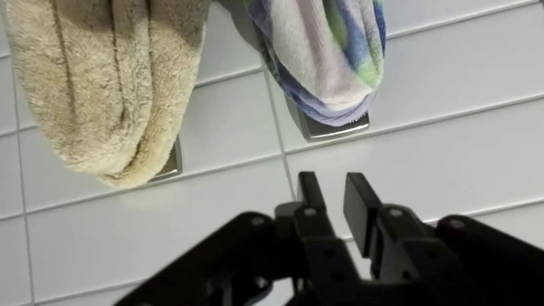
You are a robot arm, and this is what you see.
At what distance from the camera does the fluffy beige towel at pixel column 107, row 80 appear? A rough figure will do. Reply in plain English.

8 in, roughly.

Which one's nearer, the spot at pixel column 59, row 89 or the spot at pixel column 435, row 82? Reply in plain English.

Pretty sure it's the spot at pixel column 59, row 89.

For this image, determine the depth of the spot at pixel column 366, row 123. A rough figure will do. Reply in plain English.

The depth is 11 in.

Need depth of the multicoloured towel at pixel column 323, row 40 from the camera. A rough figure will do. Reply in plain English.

The multicoloured towel at pixel column 323, row 40 sits about 8 in away.

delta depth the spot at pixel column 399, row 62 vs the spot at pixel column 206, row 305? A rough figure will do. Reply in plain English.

Something like 8 in.

